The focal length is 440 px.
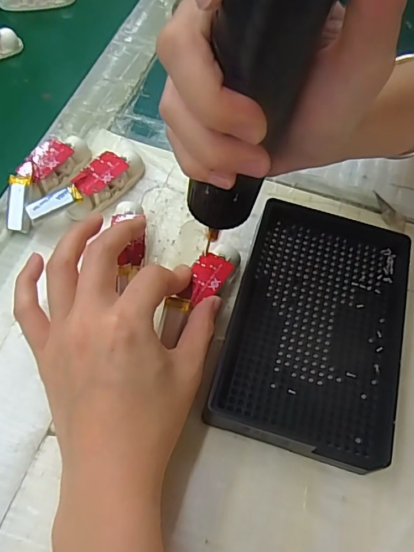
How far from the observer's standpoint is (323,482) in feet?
0.753

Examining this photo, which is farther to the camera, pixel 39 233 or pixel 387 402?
pixel 39 233

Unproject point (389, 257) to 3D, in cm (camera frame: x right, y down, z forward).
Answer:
(11.2, -1.1, 27.8)

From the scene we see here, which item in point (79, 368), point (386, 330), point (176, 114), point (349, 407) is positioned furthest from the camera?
point (386, 330)

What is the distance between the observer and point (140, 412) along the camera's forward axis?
19.1 cm

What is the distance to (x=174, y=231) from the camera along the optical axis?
292 millimetres

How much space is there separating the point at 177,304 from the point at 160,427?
73 mm

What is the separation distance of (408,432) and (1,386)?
0.224 meters

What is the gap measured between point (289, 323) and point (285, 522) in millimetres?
101

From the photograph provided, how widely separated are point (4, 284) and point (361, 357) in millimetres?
211

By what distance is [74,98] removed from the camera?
0.344 meters

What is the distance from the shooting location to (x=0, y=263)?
27.0 cm

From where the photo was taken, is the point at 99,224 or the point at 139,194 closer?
the point at 99,224

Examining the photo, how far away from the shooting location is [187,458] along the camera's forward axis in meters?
0.229

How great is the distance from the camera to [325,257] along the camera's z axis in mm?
277

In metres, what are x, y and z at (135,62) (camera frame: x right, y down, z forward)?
(-0.060, -0.174, 0.367)

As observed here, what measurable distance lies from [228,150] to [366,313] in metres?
0.144

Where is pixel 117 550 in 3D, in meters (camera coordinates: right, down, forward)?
(-0.035, 0.107, 0.169)

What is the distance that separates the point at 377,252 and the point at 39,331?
204 mm

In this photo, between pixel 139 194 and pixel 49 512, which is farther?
pixel 139 194

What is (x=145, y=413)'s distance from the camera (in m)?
0.191

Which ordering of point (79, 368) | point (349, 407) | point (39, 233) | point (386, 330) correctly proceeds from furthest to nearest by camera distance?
point (39, 233), point (386, 330), point (349, 407), point (79, 368)

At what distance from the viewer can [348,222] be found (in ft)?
0.905
